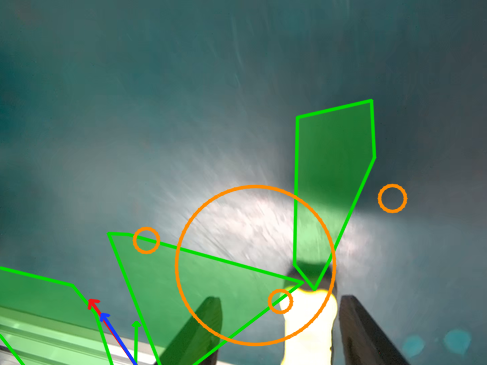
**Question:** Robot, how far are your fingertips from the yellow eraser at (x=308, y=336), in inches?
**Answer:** 3.0

